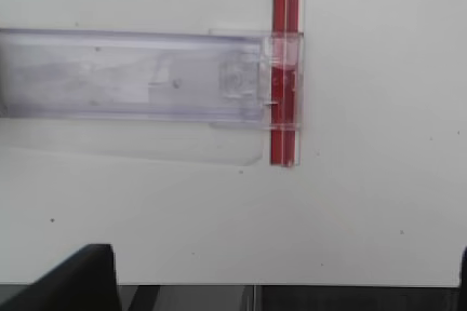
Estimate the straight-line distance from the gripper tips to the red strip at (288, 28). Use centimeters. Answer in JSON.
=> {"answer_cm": 11.7}
